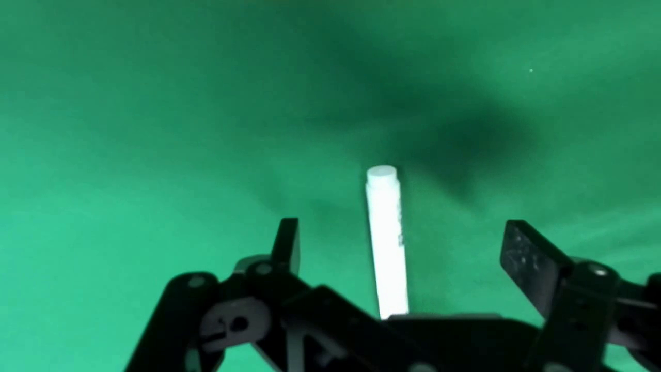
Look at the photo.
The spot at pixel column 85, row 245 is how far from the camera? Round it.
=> Relative to the camera, the spot at pixel column 85, row 245 sits at a depth of 19 centimetres.
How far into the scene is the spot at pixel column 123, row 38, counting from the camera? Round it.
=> The photo places the spot at pixel column 123, row 38 at a depth of 15 centimetres.
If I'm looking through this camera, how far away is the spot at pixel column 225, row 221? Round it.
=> Measured from the camera, the spot at pixel column 225, row 221 is 19 centimetres away.
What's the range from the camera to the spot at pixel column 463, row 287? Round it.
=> Looking through the camera, the spot at pixel column 463, row 287 is about 21 centimetres away.
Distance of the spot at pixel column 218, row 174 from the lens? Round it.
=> The depth of the spot at pixel column 218, row 174 is 18 centimetres.
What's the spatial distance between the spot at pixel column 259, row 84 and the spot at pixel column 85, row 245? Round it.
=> The distance of the spot at pixel column 259, row 84 from the spot at pixel column 85, row 245 is about 12 centimetres.
